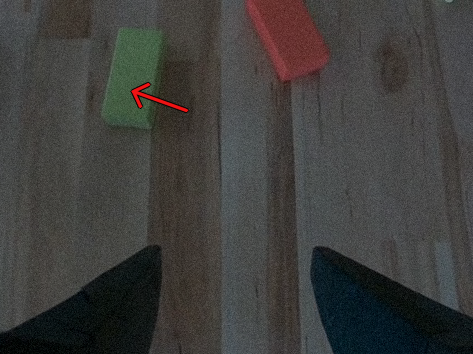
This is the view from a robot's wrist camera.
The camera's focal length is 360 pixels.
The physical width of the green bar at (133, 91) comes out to 31mm.
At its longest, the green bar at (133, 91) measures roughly 63mm.
